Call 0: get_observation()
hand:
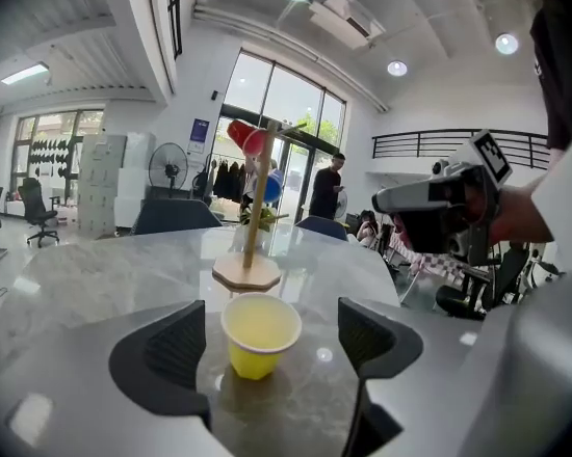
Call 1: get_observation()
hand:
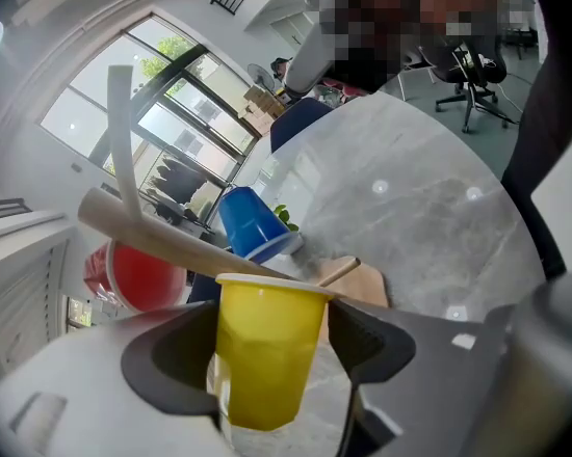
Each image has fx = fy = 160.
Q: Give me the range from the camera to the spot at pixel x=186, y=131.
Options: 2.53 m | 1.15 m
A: 2.53 m
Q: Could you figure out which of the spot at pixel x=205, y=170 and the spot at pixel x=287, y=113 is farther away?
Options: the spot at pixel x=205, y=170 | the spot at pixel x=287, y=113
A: the spot at pixel x=205, y=170
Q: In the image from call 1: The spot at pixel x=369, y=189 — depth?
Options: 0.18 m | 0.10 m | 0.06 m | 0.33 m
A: 0.33 m
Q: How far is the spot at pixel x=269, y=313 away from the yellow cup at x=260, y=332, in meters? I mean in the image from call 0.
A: 0.02 m
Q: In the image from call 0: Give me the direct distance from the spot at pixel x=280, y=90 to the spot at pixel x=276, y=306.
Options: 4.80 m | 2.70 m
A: 4.80 m
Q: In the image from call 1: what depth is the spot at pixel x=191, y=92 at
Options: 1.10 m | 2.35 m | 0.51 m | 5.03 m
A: 2.35 m
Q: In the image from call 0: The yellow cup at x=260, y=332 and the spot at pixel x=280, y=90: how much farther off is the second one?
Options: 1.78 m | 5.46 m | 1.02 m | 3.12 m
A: 3.12 m
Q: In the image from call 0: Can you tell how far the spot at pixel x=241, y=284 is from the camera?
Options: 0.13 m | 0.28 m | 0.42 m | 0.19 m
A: 0.28 m
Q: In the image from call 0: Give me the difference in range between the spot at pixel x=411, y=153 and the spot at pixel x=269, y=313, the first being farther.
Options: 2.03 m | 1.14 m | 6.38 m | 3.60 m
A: 3.60 m
